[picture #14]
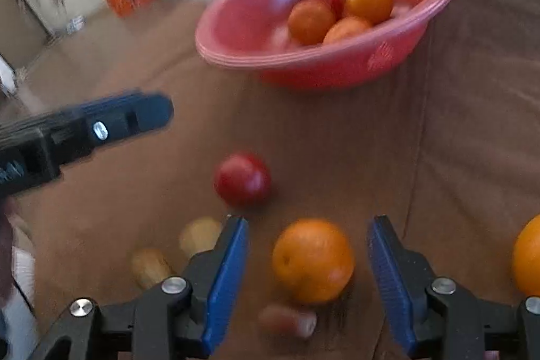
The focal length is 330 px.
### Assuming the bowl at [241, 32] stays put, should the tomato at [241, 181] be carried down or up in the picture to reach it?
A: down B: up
B

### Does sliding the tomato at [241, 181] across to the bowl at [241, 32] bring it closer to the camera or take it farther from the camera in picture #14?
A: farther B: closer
A

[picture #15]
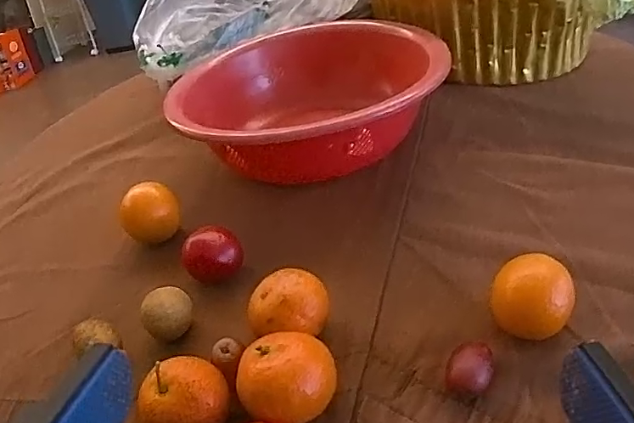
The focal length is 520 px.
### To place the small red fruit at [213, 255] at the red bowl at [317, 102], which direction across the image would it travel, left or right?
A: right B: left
A

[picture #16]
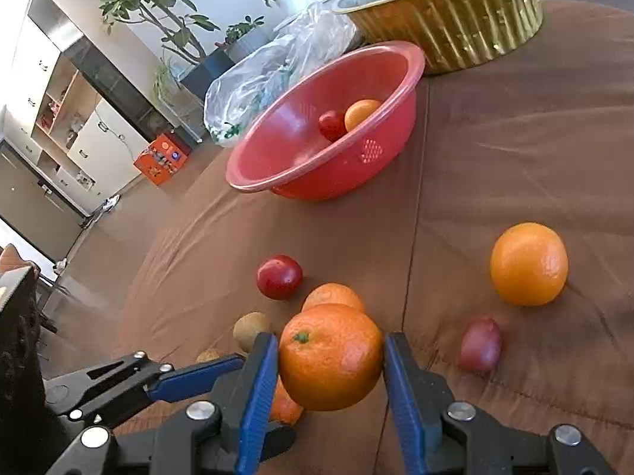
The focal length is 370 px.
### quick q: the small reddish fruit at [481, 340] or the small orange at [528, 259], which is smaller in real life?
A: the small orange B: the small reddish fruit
B

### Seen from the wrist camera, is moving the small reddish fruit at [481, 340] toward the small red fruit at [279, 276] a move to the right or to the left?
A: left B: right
A

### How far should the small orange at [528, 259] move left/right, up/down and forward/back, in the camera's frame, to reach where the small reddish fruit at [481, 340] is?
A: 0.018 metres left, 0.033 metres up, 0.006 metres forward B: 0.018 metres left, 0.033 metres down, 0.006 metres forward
B

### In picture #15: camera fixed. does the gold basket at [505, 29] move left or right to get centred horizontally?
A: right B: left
B

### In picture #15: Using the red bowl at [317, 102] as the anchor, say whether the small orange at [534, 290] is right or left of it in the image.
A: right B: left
A

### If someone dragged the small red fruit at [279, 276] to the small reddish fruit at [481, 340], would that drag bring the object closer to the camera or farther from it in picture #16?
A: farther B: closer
B

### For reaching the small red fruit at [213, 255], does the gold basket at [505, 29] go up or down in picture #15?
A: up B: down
B

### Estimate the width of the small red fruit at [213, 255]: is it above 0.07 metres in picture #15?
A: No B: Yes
A

